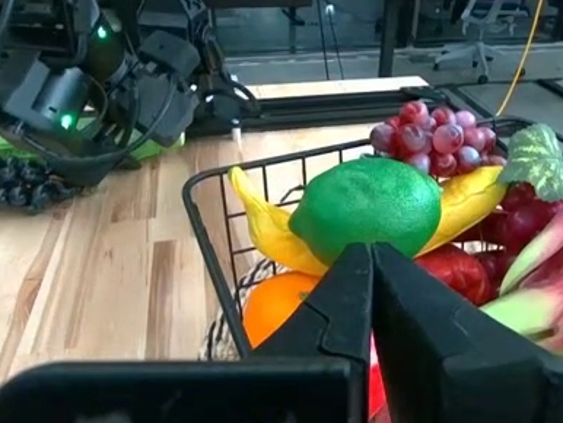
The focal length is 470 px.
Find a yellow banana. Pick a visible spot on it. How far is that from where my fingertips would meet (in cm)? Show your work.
Where the fingertips would meet: pixel (375, 259), depth ≈ 10.9 cm
Yellow banana: pixel (471, 194), depth ≈ 30.6 cm
Forward = object depth − fingertip depth = 30.6 − 10.9 = 19.7 cm
Right of the fingertips ≈ 8.2 cm
Down from the fingertips ≈ -0.8 cm
Straight-line distance = √(forward² + right² + down²) = √(19.7² + 8.2² + (-0.8)²) = 21.4 cm
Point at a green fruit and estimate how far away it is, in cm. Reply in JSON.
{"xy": [371, 202], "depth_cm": 24.7}
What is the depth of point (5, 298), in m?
0.368
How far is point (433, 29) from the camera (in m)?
3.497
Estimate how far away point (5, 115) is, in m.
0.345
